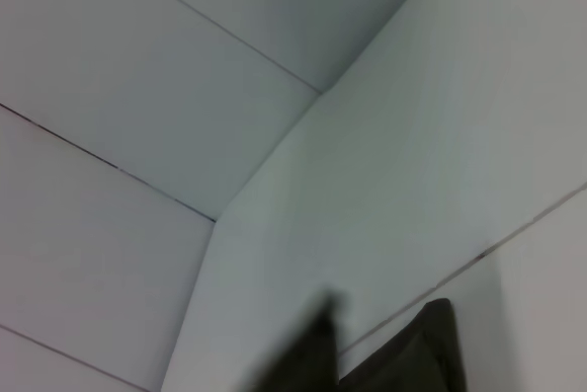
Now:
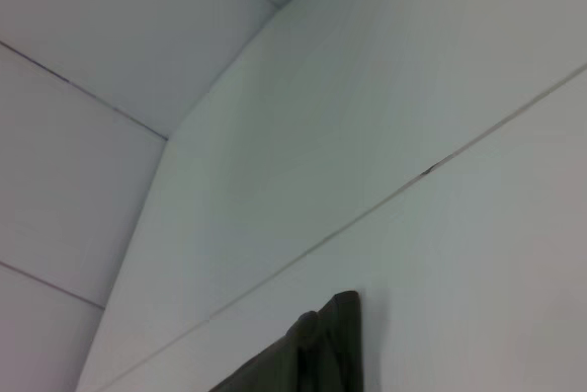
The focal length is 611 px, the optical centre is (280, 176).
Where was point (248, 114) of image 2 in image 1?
[295, 196]
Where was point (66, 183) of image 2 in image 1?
[120, 269]
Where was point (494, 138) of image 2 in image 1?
[548, 221]
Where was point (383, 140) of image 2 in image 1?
[434, 222]
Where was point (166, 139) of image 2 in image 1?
[214, 220]
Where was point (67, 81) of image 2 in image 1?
[121, 170]
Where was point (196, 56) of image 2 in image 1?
[243, 141]
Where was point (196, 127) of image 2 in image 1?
[244, 209]
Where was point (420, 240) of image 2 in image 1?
[481, 326]
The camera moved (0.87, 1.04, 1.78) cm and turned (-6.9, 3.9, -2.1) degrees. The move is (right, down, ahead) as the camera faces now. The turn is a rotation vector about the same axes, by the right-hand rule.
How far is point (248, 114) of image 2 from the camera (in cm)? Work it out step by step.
Same point in image 1: (295, 196)
Lens distortion: small
Without the rotation = (295, 196) rotated by (6.9, -3.9, 2.1) degrees = (254, 122)
Disparity in y = 122 - 114 = 8 px, too small to triangulate
Estimated depth ≈ 89.1 cm
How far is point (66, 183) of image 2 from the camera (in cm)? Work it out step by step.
Same point in image 1: (120, 269)
Lens distortion: small
Without the rotation = (120, 269) rotated by (6.9, -3.9, 2.1) degrees = (75, 189)
Disparity in x = 75 - 66 = 9 px, too small to triangulate
Estimated depth ≈ 108.7 cm
